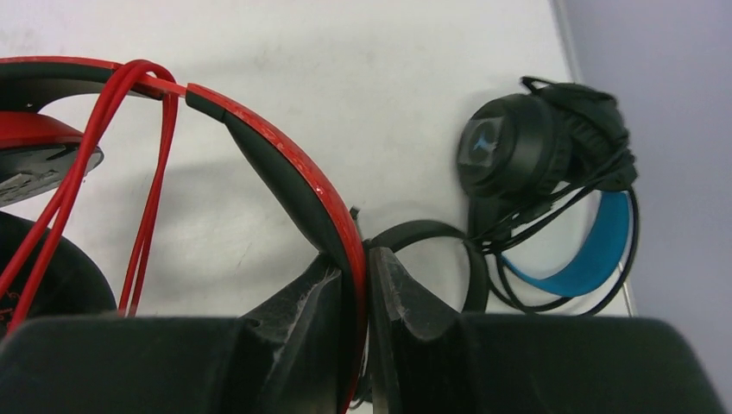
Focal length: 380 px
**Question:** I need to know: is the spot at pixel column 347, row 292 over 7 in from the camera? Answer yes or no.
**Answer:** no

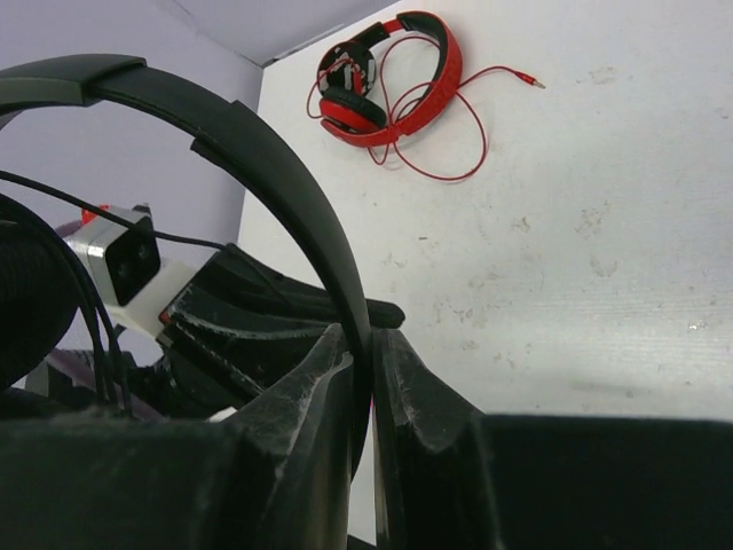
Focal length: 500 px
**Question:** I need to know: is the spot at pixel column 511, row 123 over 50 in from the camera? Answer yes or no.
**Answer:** no

